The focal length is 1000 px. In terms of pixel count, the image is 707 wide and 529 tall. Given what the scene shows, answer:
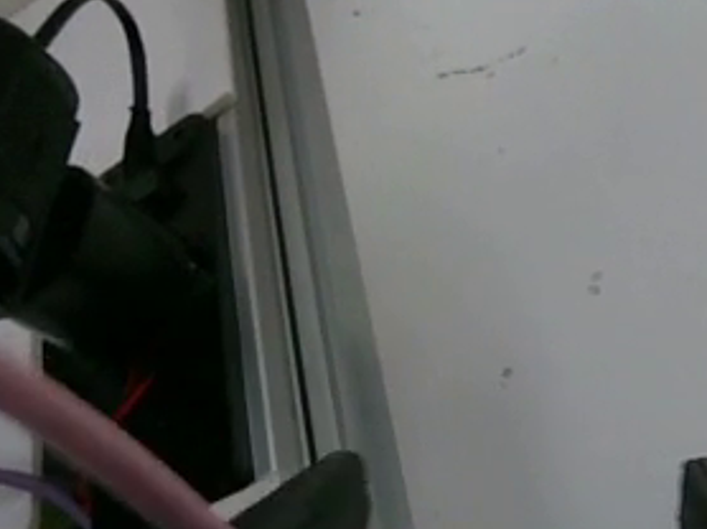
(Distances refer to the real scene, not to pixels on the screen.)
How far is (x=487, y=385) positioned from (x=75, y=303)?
158 mm

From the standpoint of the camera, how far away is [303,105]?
18.88 inches

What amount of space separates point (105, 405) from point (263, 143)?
14.4cm

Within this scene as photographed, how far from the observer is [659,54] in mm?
346

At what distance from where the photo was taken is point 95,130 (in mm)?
549

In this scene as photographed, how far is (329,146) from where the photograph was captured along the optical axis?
44.7 centimetres

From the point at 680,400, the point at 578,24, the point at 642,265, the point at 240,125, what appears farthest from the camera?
the point at 240,125

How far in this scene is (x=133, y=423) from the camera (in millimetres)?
407

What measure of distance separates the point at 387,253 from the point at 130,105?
0.564ft

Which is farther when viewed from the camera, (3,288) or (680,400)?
(3,288)

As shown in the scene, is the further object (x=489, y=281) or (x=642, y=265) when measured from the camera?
(x=489, y=281)

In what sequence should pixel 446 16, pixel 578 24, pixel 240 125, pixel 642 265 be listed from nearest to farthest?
pixel 642 265
pixel 578 24
pixel 446 16
pixel 240 125

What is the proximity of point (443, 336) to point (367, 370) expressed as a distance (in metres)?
0.034

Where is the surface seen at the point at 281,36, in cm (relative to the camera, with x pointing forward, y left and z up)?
(52.8, 3.4, 11.3)

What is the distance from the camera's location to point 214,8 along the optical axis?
53.5 cm

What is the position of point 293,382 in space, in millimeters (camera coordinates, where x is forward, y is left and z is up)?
(391, 22, -45)

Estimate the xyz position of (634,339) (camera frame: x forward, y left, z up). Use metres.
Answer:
(0.295, -0.085, -0.022)

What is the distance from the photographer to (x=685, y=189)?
311 millimetres

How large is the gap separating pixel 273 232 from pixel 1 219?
13.6 centimetres

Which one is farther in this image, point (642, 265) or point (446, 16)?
point (446, 16)

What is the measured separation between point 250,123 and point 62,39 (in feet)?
0.608

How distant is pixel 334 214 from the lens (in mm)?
422

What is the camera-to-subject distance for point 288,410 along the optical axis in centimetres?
37.9
